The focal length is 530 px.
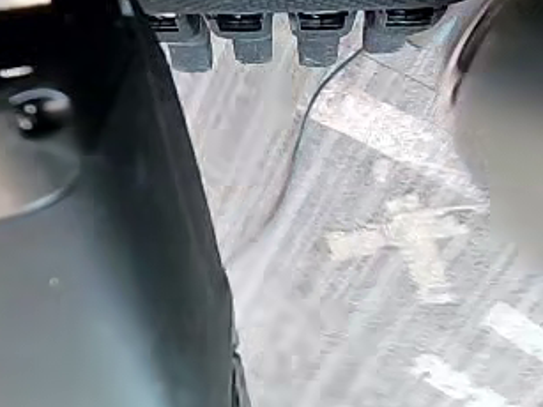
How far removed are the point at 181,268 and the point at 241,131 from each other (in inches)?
23.04

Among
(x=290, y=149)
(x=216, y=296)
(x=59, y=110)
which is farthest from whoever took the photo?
(x=290, y=149)

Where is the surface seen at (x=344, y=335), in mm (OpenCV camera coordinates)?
(97, 178, 741)

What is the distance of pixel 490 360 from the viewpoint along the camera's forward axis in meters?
0.697

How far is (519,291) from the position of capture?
25.08 inches

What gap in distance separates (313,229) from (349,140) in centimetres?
13.1

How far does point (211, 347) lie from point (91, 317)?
0.022 m

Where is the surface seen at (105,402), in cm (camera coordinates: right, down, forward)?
(-2.1, 2.5, 6.9)

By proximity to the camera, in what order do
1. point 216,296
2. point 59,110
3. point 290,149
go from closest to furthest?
point 59,110, point 216,296, point 290,149

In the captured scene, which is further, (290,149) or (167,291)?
(290,149)

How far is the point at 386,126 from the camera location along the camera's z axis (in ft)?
1.922

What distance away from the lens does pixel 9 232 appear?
53 mm

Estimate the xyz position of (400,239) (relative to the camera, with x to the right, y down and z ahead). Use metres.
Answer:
(0.155, 0.044, 0.655)

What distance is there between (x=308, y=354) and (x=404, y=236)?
23.4 cm

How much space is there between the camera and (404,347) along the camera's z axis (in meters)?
0.724

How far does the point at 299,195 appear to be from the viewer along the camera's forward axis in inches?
26.15

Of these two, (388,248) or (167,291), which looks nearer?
(167,291)

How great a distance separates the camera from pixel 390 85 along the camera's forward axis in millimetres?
561

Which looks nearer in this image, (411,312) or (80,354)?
(80,354)

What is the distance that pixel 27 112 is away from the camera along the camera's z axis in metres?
0.049

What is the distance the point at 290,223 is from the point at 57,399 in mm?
621

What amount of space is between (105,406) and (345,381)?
2.453ft

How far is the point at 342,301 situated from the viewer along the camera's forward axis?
0.718 m
